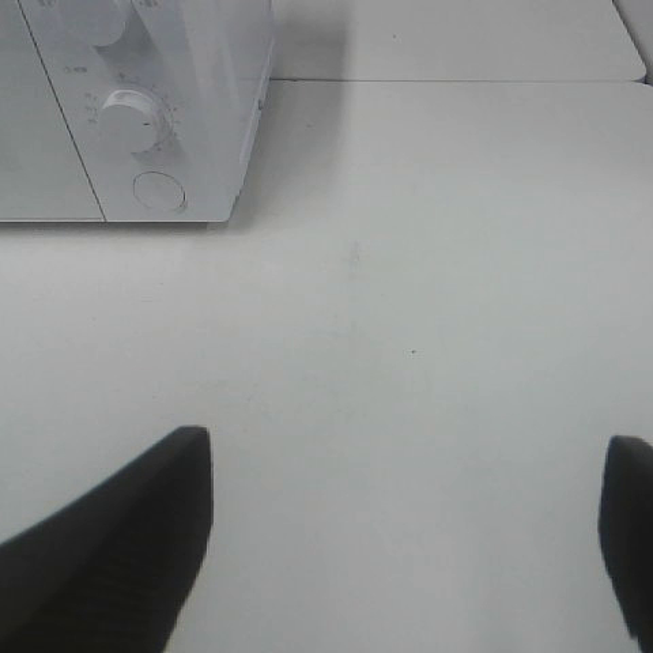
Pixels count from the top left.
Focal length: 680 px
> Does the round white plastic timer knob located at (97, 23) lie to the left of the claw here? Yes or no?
yes
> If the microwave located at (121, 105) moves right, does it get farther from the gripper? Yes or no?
no
